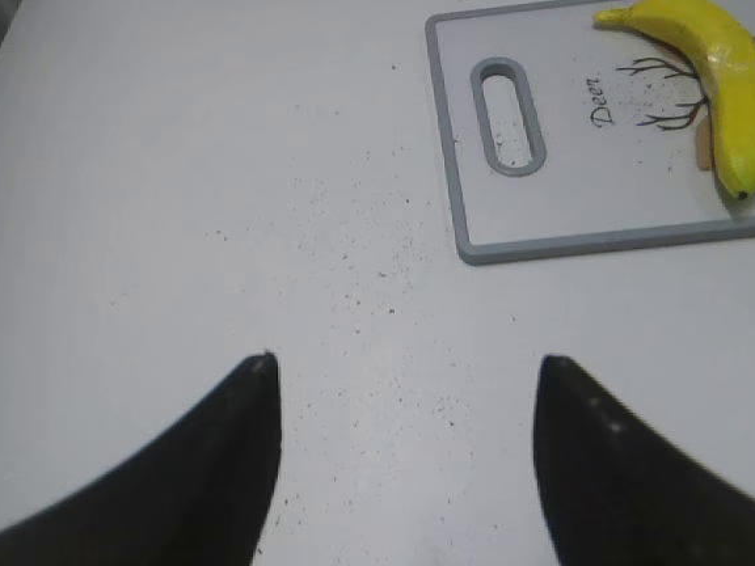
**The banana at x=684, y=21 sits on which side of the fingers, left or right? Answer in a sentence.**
Compared with the jaws, the banana at x=684, y=21 is off to the right.

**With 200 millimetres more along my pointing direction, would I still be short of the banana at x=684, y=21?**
Yes.

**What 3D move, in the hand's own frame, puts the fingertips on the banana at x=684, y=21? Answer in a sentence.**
Using the gripper's own axes, the move from the fingertips to the banana at x=684, y=21 is 193 millimetres to the right, 52 millimetres up and 366 millimetres forward.

